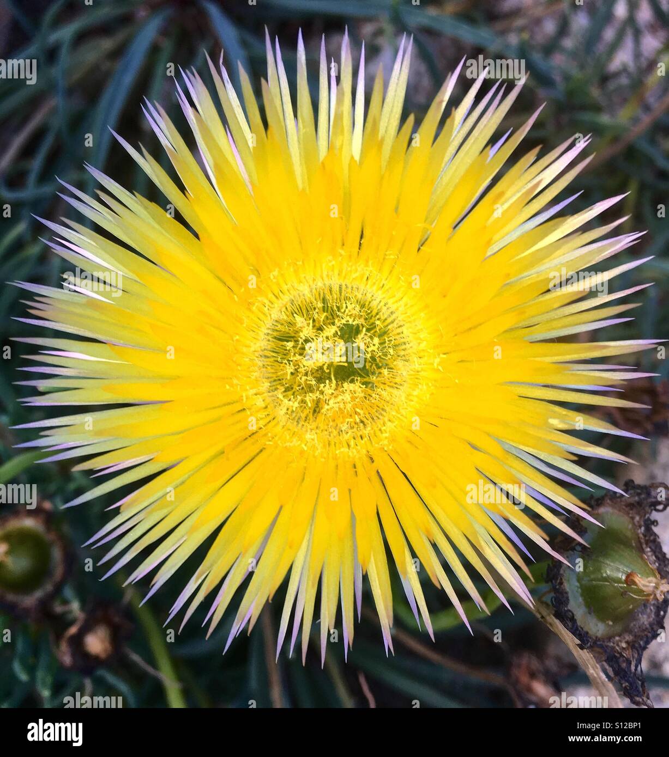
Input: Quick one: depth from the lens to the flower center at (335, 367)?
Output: The depth is 5.1 inches.
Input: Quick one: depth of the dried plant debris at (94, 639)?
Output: The depth is 4.8 inches.
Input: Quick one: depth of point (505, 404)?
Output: The depth is 4.3 inches.
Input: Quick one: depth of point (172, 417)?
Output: The depth is 4.3 inches.
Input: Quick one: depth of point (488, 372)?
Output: The depth is 4.3 inches.
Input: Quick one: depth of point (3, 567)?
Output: The depth is 4.8 inches.
